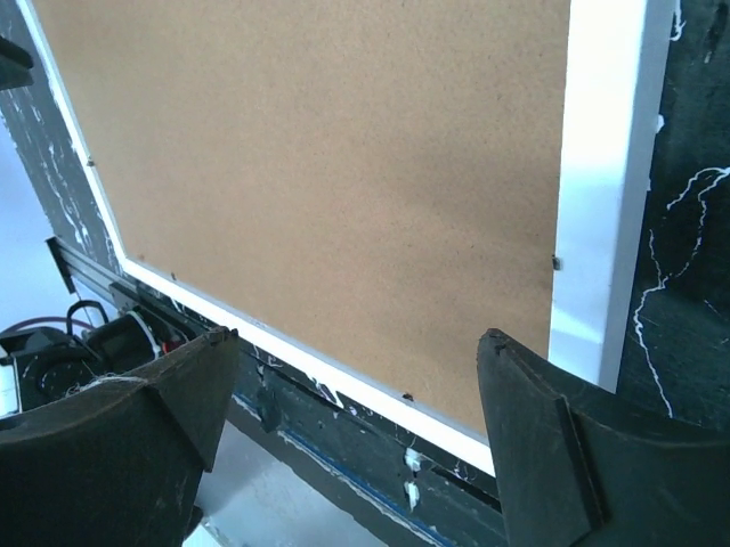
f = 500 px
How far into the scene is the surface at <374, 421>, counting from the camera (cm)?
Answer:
It's 32.6 cm away.
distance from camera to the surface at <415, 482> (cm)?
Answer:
Its depth is about 32.5 cm.
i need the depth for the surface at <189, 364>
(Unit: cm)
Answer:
Approximately 11.2 cm.
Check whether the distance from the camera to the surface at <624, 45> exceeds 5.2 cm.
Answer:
yep
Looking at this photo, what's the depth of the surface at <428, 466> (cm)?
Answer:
The surface at <428, 466> sits about 30.7 cm away.
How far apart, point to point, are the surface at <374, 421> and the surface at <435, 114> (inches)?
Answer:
roughly 8.6 in
